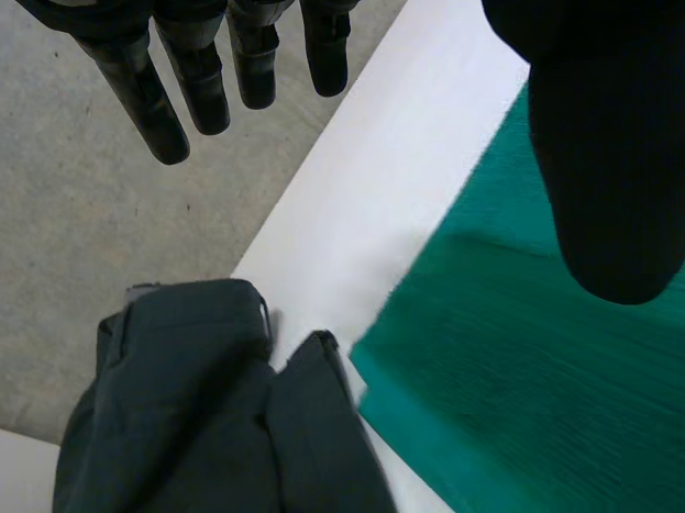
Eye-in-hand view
Q: Please tell me the depth of the spot at (7, 100) as seen from the camera. I need it in centimeters.
A: Estimated at 49 cm.
Q: Depth of the spot at (35, 43) from the viewer (centimeters)?
A: That's 49 cm.
Q: Okay, how far behind the spot at (157, 361) does the spot at (252, 149) sit (centimeters)?
A: Depth difference is 32 cm.
Q: I'd like the distance from the camera to the spot at (161, 405). I need it in centimeters.
A: Estimated at 28 cm.
Q: Tell me the distance from the viewpoint to the spot at (112, 454). I need it in centimeters.
A: The spot at (112, 454) sits about 26 cm away.
